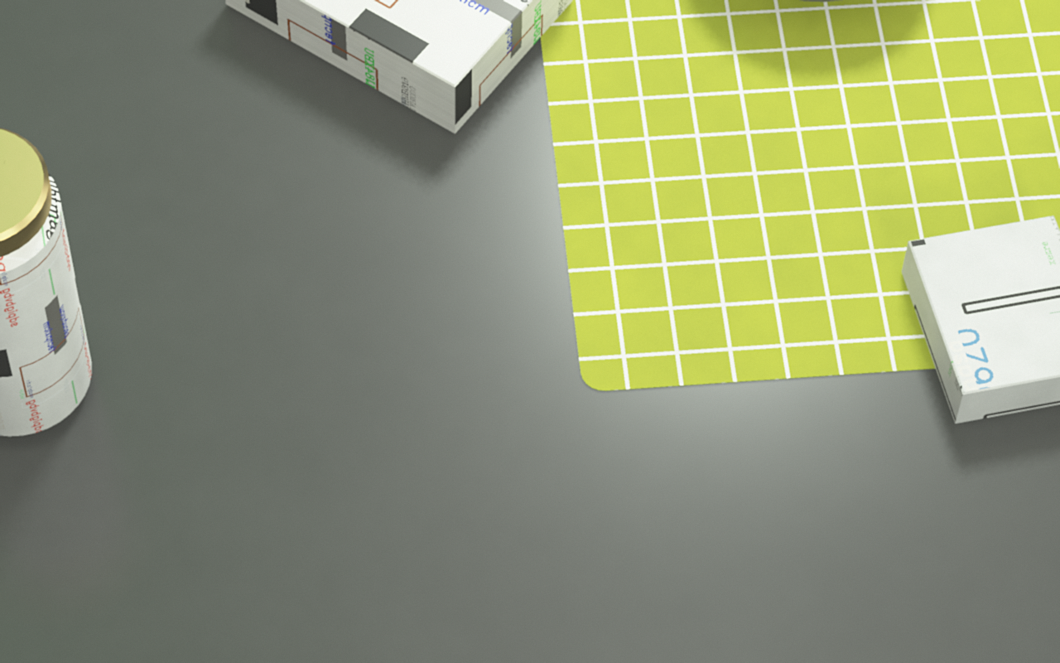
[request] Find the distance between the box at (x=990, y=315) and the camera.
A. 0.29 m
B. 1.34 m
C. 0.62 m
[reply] B
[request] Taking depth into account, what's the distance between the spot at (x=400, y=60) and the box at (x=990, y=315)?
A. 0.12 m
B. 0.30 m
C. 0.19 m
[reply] B
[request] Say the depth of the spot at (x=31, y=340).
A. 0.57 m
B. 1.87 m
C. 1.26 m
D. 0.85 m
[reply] C
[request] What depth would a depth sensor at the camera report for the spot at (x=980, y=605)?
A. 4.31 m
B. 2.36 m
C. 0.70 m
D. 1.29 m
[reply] D
